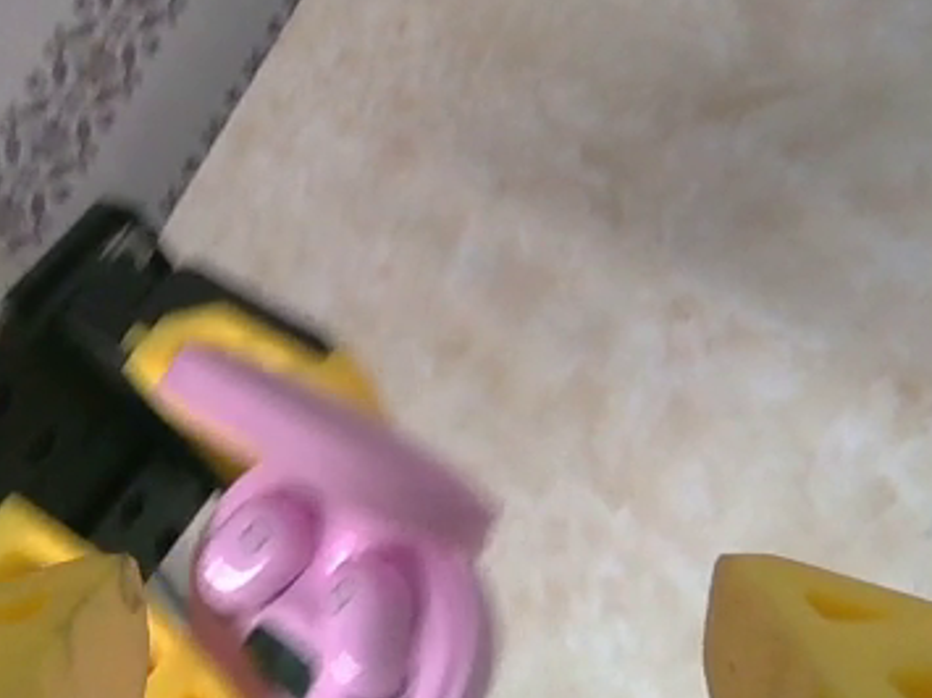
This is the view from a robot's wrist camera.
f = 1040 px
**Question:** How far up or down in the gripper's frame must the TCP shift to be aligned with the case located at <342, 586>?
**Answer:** 0.045 metres down

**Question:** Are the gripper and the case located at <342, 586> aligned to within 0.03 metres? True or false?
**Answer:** false

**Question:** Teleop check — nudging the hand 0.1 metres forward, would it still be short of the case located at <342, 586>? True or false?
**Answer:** false

